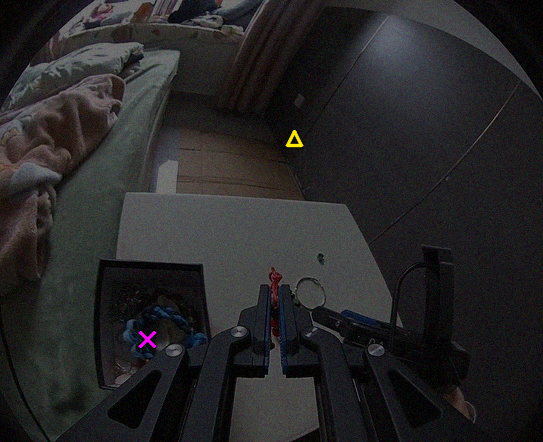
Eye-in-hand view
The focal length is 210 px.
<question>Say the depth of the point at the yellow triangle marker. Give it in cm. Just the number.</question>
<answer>124.0</answer>
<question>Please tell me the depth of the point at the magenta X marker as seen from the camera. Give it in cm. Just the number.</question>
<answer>14.6</answer>
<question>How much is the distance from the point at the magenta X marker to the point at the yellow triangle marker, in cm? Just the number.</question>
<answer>133.5</answer>
